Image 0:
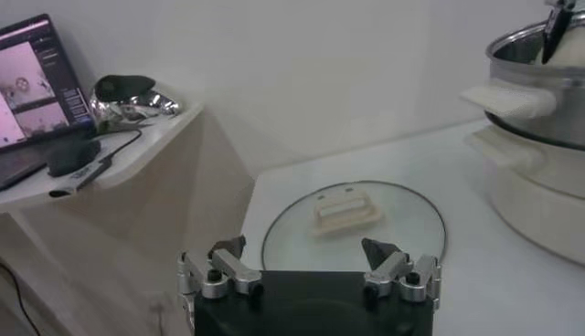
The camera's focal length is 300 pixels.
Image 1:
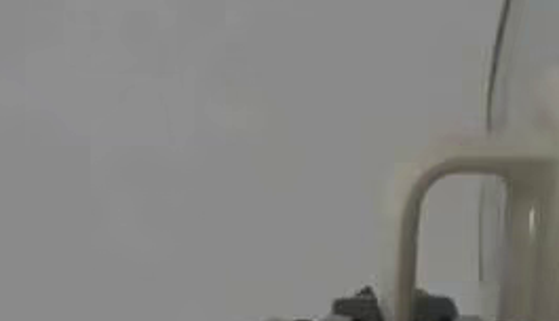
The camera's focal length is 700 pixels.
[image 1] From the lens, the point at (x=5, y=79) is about 597 millimeters away.
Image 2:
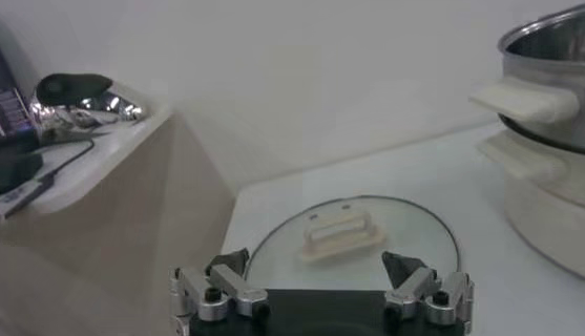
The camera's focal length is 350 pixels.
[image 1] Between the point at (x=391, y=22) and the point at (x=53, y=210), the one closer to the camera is the point at (x=391, y=22).
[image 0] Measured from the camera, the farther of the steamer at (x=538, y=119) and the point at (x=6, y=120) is the point at (x=6, y=120).
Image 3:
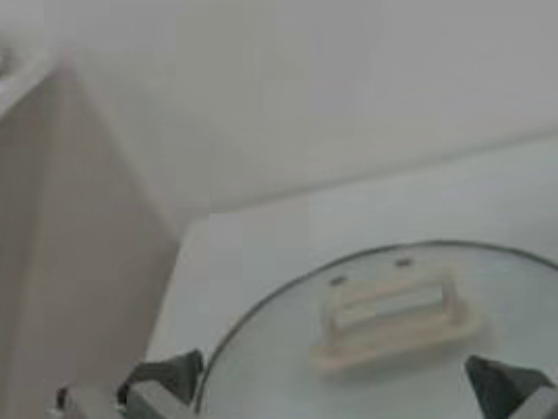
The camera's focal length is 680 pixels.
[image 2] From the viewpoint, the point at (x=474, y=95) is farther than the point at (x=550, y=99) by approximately 61 millimeters.
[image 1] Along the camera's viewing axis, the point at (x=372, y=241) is 640 millimeters out.
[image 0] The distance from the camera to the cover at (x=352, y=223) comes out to 450 millimeters.
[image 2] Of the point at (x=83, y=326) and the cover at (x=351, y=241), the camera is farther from the point at (x=83, y=326).
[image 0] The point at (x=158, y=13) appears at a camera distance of 617 millimeters.
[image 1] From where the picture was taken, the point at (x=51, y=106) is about 602 millimeters away.
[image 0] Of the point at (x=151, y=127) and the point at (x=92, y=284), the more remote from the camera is the point at (x=92, y=284).
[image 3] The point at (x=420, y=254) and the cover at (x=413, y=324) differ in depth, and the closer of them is the cover at (x=413, y=324).
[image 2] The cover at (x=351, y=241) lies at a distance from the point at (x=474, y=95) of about 219 millimeters.
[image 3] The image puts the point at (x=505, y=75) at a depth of 654 millimeters.
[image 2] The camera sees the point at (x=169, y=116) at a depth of 694 millimeters.
